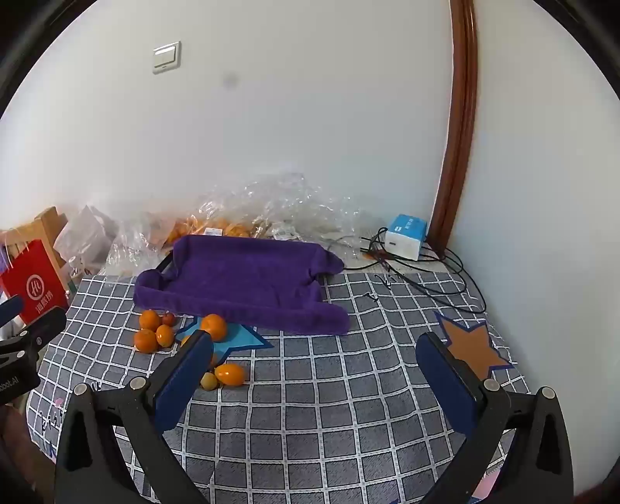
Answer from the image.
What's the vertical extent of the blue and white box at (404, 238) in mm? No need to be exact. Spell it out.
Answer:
Fifty-seven millimetres.
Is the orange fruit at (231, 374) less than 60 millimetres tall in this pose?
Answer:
Yes.
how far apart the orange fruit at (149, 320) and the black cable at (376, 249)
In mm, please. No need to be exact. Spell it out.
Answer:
Four hundred ninety-three millimetres.
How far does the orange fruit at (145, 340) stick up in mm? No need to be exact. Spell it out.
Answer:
Twenty-seven millimetres.
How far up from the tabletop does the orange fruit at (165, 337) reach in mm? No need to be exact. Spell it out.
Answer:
Twenty-four millimetres.
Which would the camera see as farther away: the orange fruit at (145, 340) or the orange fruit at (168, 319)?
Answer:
The orange fruit at (168, 319).
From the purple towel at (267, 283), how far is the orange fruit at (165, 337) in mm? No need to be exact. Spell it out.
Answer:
Two hundred thirteen millimetres.
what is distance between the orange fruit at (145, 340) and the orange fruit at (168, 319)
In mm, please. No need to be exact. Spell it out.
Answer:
Sixty-one millimetres.
